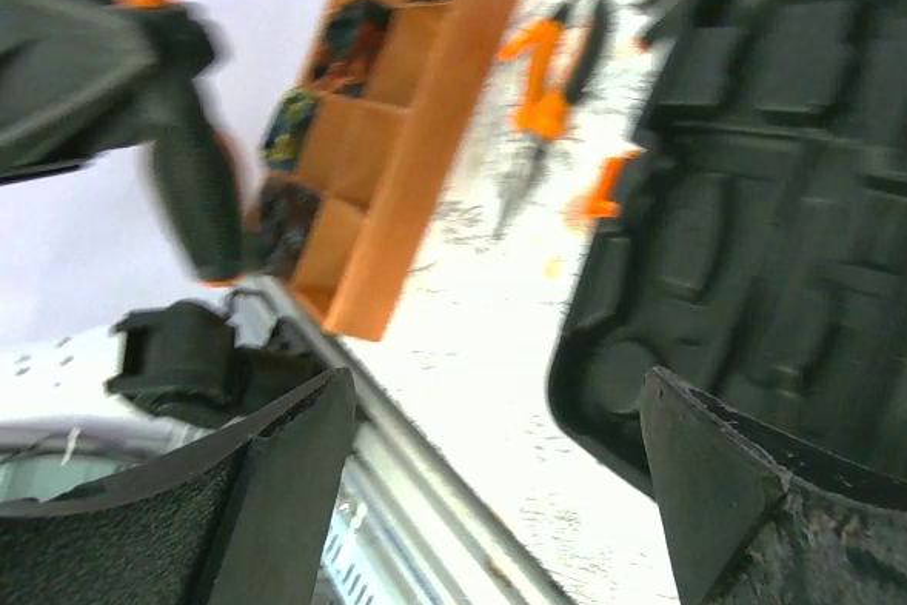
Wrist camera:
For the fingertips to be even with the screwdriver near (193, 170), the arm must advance 7.5 centimetres.
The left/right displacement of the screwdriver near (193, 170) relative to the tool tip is 9.8 centimetres left.
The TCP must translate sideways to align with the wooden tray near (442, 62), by 4.0 centimetres left.
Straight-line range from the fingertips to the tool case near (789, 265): 16.3 centimetres.
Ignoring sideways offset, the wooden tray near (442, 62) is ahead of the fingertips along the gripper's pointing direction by 32.8 centimetres.
